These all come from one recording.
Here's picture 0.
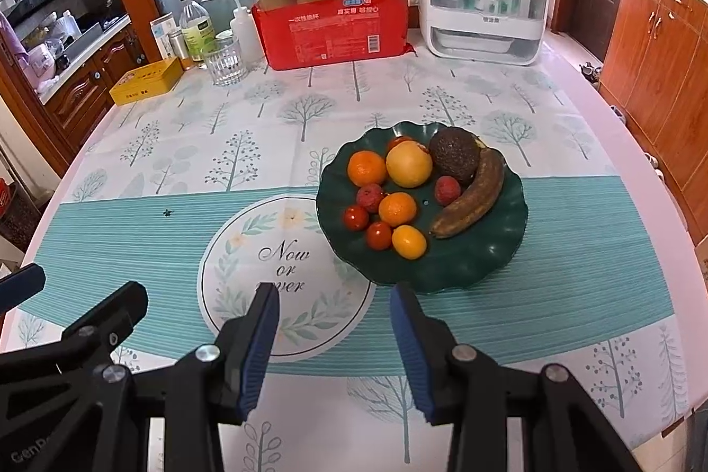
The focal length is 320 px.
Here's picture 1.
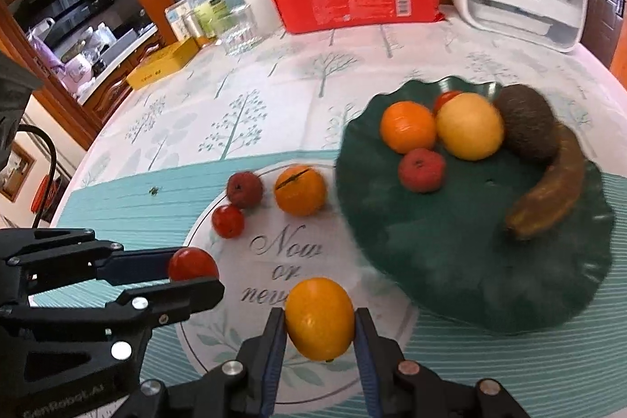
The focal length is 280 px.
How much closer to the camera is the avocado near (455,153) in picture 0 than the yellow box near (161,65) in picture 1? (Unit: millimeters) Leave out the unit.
106
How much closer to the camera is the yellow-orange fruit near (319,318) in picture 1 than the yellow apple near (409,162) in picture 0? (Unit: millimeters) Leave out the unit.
245
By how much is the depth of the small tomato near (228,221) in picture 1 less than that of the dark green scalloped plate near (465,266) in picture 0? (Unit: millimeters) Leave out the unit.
86
